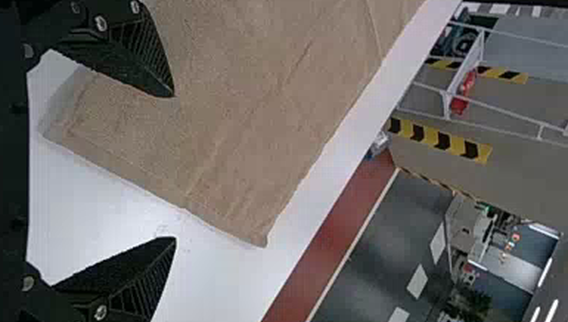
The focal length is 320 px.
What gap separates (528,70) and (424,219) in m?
3.339

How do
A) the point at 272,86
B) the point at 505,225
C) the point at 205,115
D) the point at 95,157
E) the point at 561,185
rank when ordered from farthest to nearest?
the point at 505,225 → the point at 561,185 → the point at 272,86 → the point at 205,115 → the point at 95,157

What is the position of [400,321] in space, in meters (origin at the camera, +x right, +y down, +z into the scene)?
(2.555, 3.515, 6.834)

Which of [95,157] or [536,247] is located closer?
[95,157]

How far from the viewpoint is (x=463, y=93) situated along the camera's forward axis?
207.8cm

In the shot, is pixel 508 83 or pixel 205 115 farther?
pixel 508 83

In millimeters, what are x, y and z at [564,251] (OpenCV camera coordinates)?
(8819, 2859, 9598)

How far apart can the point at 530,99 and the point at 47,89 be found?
2.603 metres

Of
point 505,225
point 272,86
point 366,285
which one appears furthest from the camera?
point 505,225

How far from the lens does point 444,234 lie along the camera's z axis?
7.095 m

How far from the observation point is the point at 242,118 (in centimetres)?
38.1

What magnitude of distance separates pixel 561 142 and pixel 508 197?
1.836ft

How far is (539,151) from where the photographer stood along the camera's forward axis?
1888 mm

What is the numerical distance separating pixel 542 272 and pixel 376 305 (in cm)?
1035.1

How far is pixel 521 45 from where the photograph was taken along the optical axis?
223.2 cm

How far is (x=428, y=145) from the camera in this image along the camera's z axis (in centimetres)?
229.8

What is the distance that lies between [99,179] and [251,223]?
218 millimetres

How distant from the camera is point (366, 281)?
153.36 inches

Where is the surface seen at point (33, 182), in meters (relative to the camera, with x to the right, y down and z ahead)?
(-0.198, 0.017, 0.259)

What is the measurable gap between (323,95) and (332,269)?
8.917 feet

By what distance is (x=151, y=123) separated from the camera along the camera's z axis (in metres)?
0.304

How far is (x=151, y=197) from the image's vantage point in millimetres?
337

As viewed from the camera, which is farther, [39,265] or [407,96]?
[407,96]
